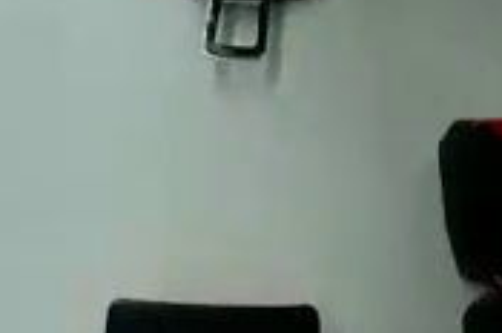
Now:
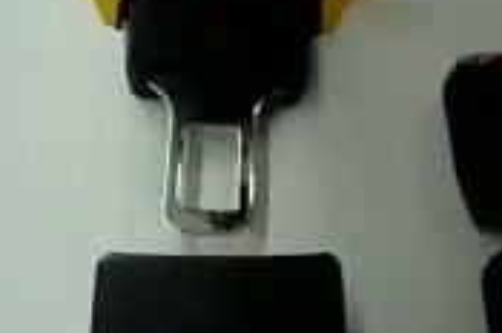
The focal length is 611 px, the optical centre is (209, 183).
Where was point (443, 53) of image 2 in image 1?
[446, 109]
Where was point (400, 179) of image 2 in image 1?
[395, 228]
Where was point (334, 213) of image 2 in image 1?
[332, 257]
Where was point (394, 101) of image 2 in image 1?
[396, 154]
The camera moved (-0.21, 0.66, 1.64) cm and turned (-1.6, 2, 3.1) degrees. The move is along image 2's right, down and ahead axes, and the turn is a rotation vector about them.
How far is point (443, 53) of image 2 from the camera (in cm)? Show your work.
Match in image 1: (446, 109)
Lens distortion: too large to triangulate
Estimated depth ≈ 17.8 cm
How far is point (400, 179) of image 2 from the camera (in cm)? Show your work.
Match in image 1: (395, 228)
Lens distortion: too large to triangulate
Estimated depth ≈ 15.8 cm
